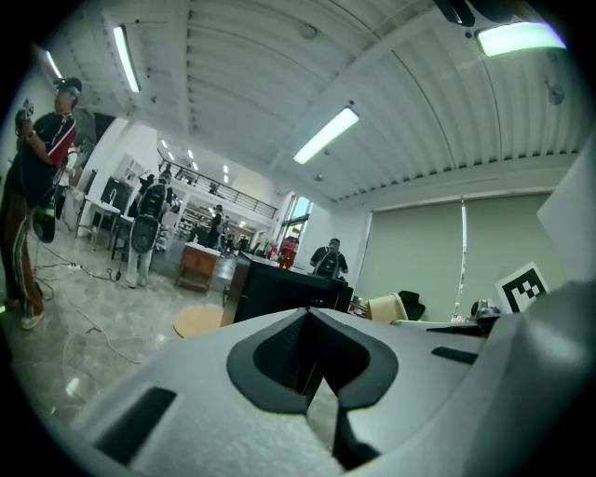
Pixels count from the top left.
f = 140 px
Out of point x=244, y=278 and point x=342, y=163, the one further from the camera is point x=342, y=163.
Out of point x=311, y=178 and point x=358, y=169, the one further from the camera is point x=311, y=178.
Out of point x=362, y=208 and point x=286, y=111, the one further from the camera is point x=362, y=208.
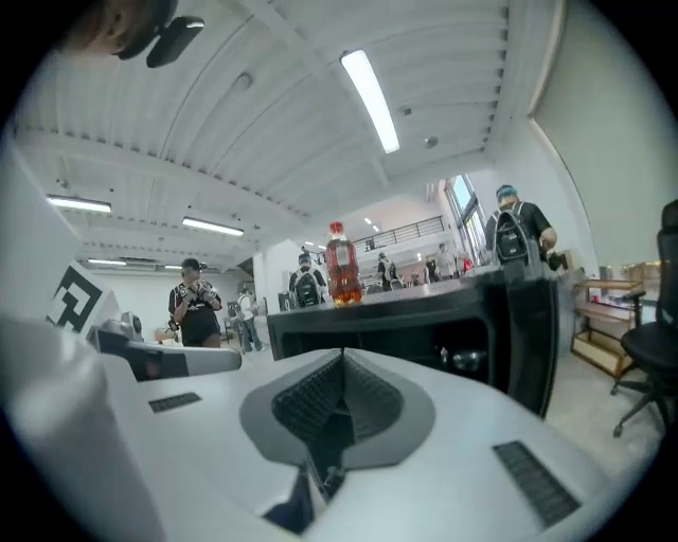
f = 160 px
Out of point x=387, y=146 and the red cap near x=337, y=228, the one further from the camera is point x=387, y=146.
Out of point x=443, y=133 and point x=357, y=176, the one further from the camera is point x=357, y=176.
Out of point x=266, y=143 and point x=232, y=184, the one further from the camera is point x=232, y=184.
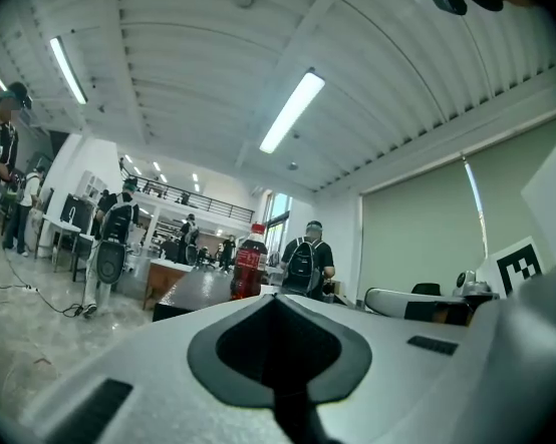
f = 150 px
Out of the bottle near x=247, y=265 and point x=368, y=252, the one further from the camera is point x=368, y=252.
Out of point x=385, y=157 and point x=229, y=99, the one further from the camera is point x=385, y=157.
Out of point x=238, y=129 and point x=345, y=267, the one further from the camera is point x=345, y=267.
